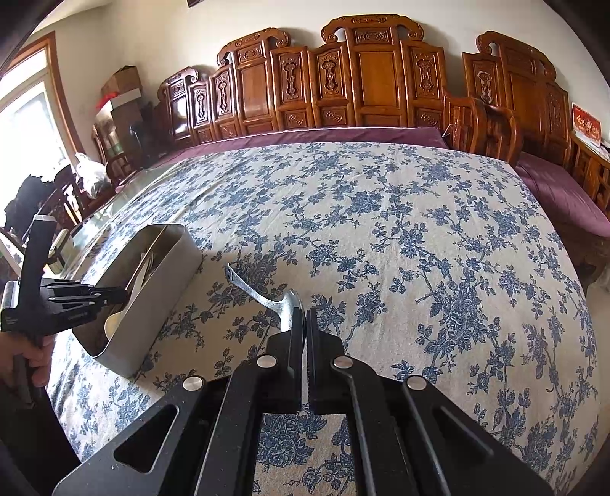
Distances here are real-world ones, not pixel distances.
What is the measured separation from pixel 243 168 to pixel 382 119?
0.83m

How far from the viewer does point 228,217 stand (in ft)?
1.23

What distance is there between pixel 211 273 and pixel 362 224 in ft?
0.68

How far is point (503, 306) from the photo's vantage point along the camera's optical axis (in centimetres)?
17.5

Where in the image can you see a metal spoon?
(285, 310)

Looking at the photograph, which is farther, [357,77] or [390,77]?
[357,77]

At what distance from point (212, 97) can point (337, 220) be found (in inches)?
59.70

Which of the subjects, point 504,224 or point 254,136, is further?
point 254,136

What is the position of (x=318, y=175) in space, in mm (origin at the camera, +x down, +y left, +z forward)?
(-155, -27, 424)

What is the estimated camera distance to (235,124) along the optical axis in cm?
127.3

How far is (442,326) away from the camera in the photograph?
0.595 feet

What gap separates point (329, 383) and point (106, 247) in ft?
1.96

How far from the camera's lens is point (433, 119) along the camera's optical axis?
0.86 m

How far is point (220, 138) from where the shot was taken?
4.475ft

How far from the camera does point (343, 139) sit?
87.9 centimetres

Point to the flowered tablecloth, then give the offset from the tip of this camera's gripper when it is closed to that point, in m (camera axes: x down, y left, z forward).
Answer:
(419,247), offset (-0.048, -0.134, 0.123)

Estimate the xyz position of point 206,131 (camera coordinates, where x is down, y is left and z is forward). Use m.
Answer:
(-0.878, 0.679, 1.371)

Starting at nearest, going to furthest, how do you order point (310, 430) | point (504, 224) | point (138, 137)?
point (310, 430), point (504, 224), point (138, 137)

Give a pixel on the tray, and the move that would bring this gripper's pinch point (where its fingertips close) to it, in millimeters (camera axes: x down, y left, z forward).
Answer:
(153, 305), offset (17, 170, 91)

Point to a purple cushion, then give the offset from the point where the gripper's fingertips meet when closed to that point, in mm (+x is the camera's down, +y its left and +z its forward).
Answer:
(342, 133), offset (-591, -175, 811)

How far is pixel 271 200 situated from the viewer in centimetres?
38.6
